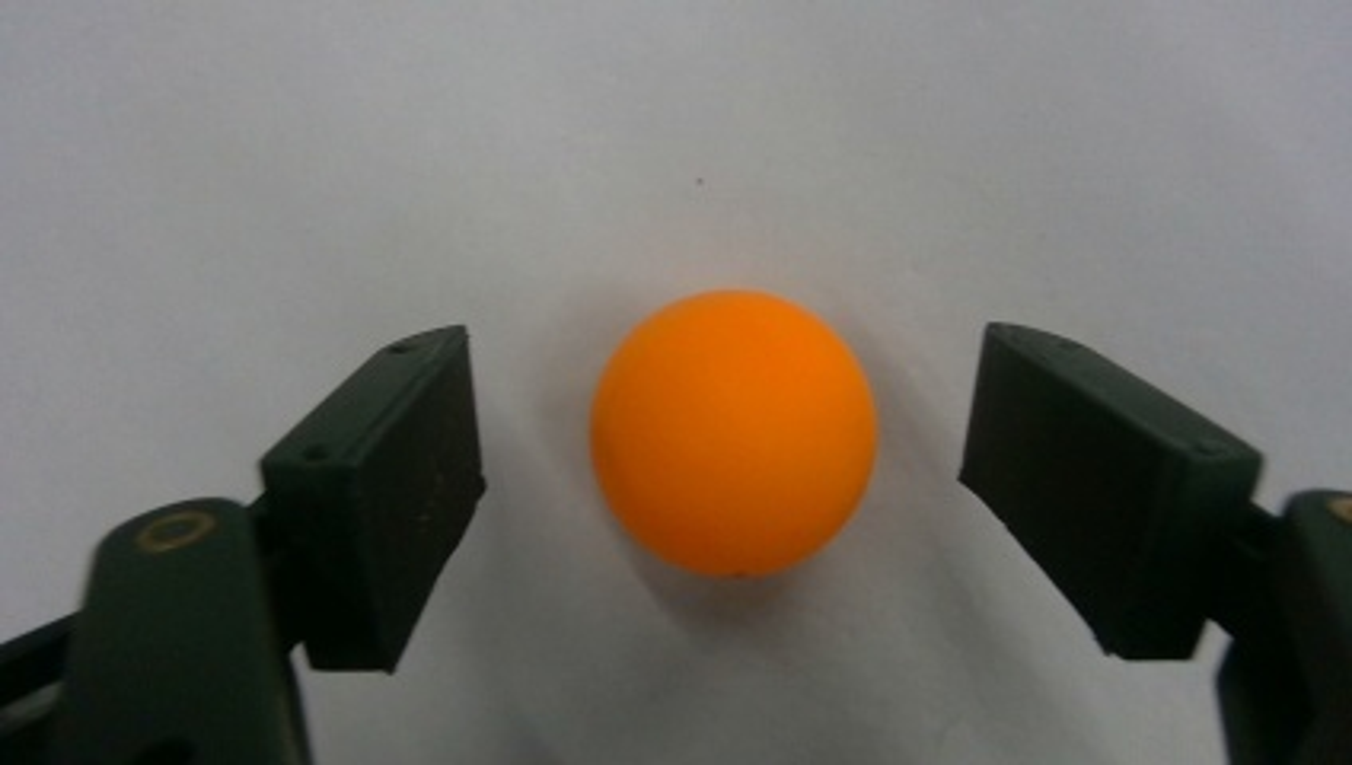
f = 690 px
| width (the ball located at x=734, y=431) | 39 mm |
